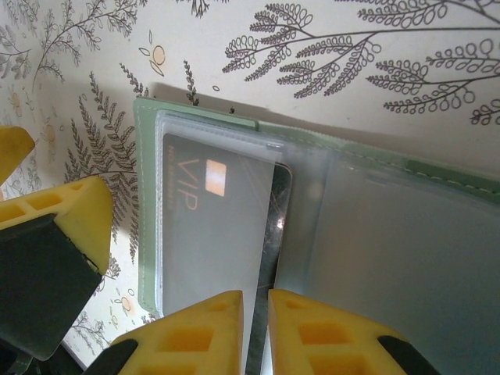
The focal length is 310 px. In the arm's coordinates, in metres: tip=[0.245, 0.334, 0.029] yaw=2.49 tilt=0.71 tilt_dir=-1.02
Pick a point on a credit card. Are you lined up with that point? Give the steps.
Credit card: at (275, 219)
Where the gripper would land, going straight down: (280, 285)
Gap right in the picture ≈ -0.003 m
Gap up in the picture ≈ 0.023 m
Picture right, in the arm's axes = (cos(yaw), sin(yaw)) = (cos(2.49), sin(2.49)) = (-0.795, 0.606)
Picture up, in the arm's axes = (-sin(yaw), cos(yaw)) = (-0.606, -0.795)
Move = gap right * picture right + gap up * picture up = -0.003 * (-0.795, 0.606) + 0.023 * (-0.606, -0.795) = (-0.012, -0.020) m
New position = tip + move = (0.245, 0.334) + (-0.012, -0.020) = (0.233, 0.314) m
Distance to move = sqrt((-0.012)^2 + (-0.020)^2) = 0.023 m
Lined up (within 0.02 m)? 0.023 >= 0.02, so no
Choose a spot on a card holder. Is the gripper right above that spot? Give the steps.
Card holder: at (195, 114)
Where the gripper would land, going straight down: (280, 285)
Gap right in the picture ≈ -0.038 m
Gap up in the picture ≈ 0.058 m
Picture right, in the arm's axes = (cos(yaw), sin(yaw)) = (cos(2.49), sin(2.49)) = (-0.795, 0.606)
Picture up, in the arm's axes = (-sin(yaw), cos(yaw)) = (-0.606, -0.795)
Move = gap right * picture right + gap up * picture up = -0.038 * (-0.795, 0.606) + 0.058 * (-0.606, -0.795) = (-0.005, -0.069) m
New position = tip + move = (0.245, 0.334) + (-0.005, -0.069) = (0.240, 0.265) m
Distance to move = sqrt((-0.005)^2 + (-0.069)^2) = 0.069 m
Lined up (within 0.02 m)? 0.069 >= 0.02, so no
